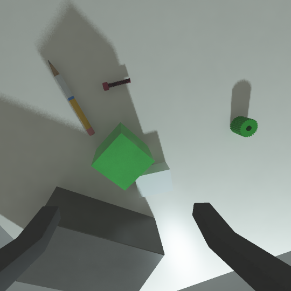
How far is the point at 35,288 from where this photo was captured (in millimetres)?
1434

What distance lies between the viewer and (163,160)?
0.817 feet

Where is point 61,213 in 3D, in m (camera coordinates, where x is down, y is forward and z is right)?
(0.084, 0.199, -0.104)

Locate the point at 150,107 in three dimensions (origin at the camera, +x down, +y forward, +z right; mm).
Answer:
(-49, 219, 5)

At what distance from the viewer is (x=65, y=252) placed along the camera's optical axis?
0.650ft

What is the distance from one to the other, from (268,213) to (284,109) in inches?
7.21

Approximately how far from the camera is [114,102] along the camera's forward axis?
0.687 ft

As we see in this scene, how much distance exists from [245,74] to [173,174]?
16.0 centimetres

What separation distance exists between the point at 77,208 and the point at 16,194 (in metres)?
0.101

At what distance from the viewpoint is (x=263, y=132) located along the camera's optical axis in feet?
0.846

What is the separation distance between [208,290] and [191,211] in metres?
2.073

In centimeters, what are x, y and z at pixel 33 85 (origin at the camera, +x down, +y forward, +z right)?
(-7.0, 18.8, -13.3)

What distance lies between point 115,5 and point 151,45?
55 mm

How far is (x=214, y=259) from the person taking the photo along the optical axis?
34.2 centimetres

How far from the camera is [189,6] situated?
18.8 centimetres

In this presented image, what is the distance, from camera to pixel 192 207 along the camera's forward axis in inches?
11.34

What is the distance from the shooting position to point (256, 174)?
283 millimetres
